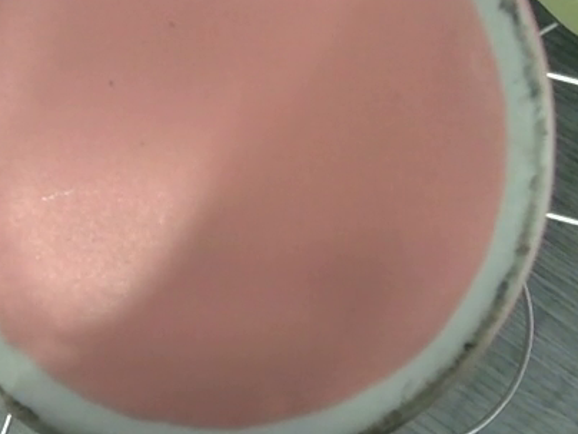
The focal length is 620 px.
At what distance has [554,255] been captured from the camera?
0.727 feet

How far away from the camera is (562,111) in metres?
0.231

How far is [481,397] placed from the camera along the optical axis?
0.214 m

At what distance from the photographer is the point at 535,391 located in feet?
0.703
